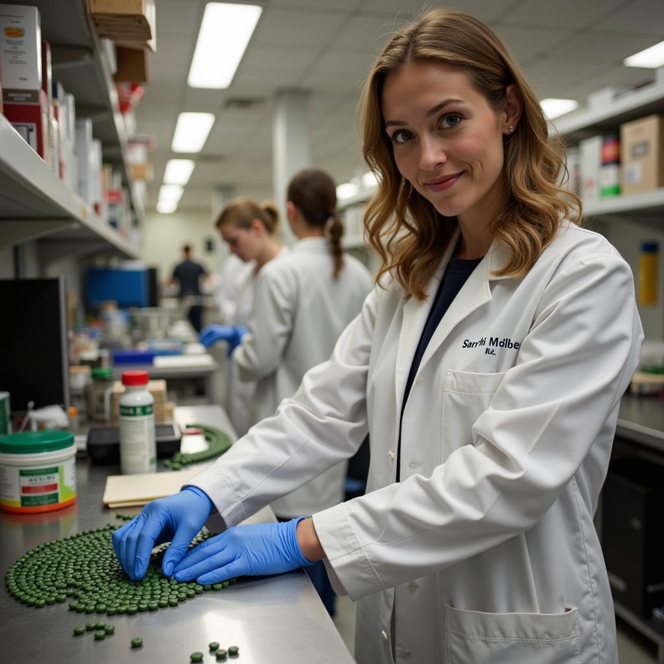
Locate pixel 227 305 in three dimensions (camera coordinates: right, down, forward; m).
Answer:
(-0.98, -0.25, 6.00)

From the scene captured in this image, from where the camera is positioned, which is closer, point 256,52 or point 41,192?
point 41,192

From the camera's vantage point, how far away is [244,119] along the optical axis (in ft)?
21.9

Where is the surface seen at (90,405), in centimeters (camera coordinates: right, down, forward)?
(-74, 23, 197)

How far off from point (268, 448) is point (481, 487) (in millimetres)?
437

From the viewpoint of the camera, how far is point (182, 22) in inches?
158

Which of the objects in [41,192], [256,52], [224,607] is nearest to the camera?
[224,607]

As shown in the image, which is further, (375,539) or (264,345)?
(264,345)

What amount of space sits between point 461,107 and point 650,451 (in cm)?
193

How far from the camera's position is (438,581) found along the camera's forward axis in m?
1.03

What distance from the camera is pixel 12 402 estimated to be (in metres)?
1.67

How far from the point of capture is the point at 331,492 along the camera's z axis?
7.70 feet

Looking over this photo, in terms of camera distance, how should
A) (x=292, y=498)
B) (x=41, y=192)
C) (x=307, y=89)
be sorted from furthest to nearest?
(x=307, y=89) → (x=292, y=498) → (x=41, y=192)

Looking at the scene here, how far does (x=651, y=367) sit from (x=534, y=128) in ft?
5.91

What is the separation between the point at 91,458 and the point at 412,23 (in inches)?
46.4

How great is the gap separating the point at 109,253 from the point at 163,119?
2.63 m

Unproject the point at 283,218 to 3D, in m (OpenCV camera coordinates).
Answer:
(-0.48, -1.14, 6.38)

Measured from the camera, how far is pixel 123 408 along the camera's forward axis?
1.41 meters

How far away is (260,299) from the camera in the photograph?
244 cm

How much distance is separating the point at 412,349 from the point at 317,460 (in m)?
0.28

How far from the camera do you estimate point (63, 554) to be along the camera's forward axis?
3.32ft

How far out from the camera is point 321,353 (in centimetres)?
249

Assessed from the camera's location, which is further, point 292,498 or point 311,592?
point 292,498
